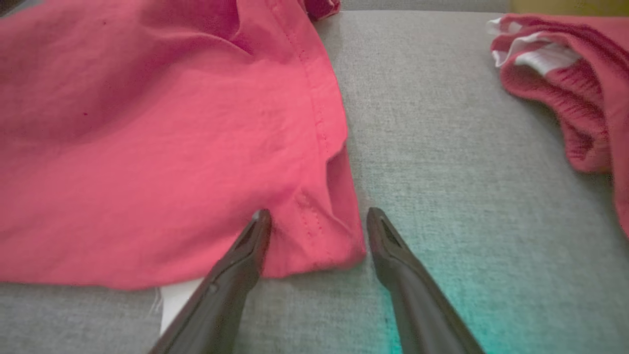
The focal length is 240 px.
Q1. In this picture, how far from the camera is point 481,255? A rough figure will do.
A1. 4in

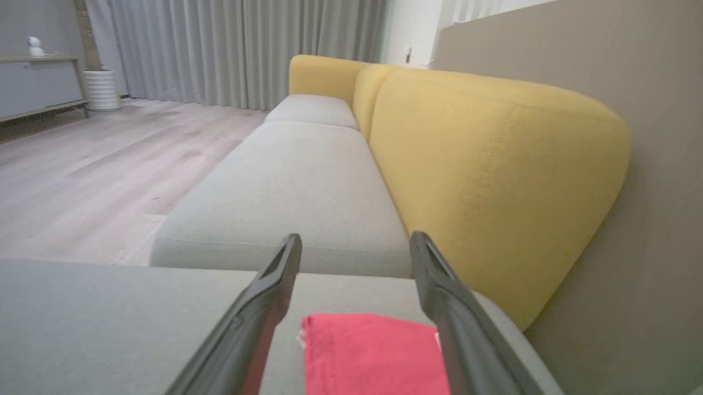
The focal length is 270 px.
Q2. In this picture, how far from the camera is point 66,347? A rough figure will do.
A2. 11in

